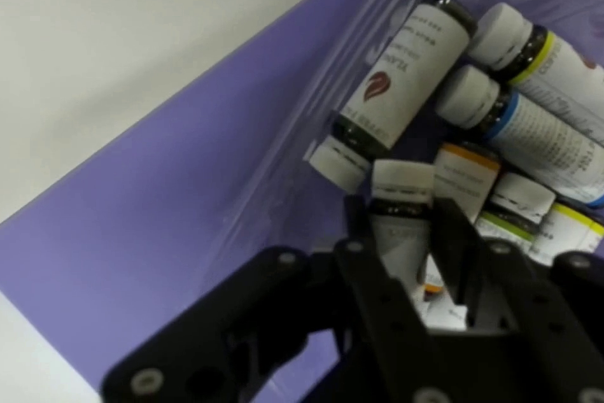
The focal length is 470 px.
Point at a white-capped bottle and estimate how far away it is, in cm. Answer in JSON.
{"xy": [536, 63], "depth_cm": 17.6}
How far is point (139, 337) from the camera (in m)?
0.199
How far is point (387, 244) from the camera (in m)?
0.160
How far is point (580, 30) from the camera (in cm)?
19.5
